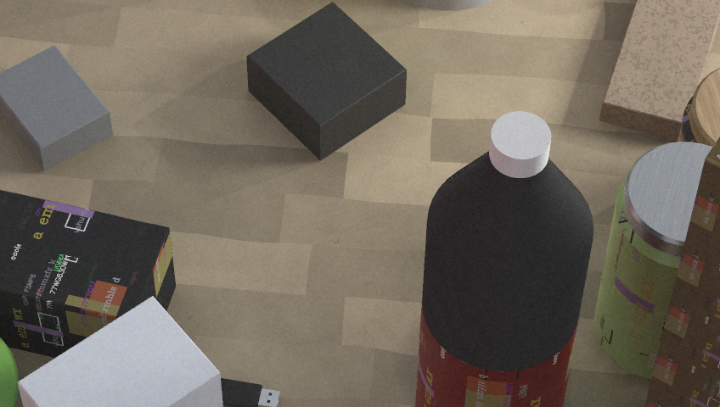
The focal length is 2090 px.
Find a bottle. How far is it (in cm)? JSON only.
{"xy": [503, 276], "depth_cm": 107.3}
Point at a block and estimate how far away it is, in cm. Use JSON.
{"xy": [52, 108], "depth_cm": 140.4}
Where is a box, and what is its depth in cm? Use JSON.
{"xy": [326, 80], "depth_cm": 140.4}
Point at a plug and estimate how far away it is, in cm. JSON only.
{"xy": [247, 394], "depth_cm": 130.1}
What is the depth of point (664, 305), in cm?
124.3
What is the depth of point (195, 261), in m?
1.367
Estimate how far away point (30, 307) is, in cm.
127.8
